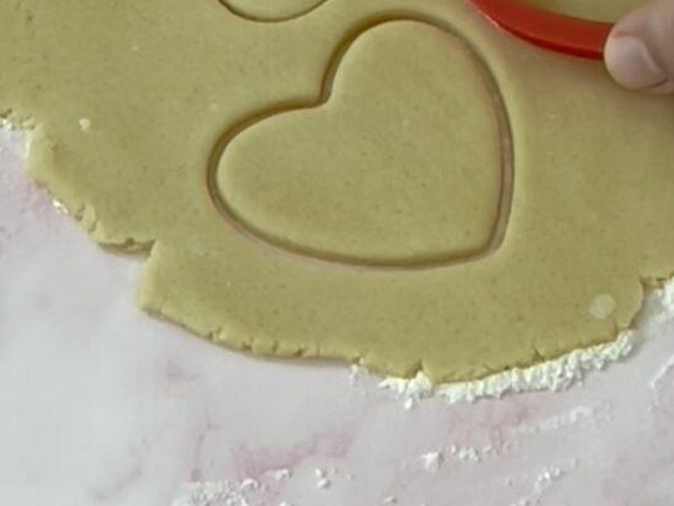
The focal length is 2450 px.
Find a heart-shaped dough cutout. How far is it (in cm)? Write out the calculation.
Pixel: (381, 156)
Edge pixels: (223, 207), (505, 115)
Size in the image = sqrt((505 - 223)^2 + (207 - 115)^2) = 297 px
Real size: about 6.8 cm
Depth = focal length * real size / size in the image = 2450 * 6.8 / 297 = 56.1 cm
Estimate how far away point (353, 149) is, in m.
0.565
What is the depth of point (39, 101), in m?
0.568
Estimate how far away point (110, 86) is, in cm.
56.9
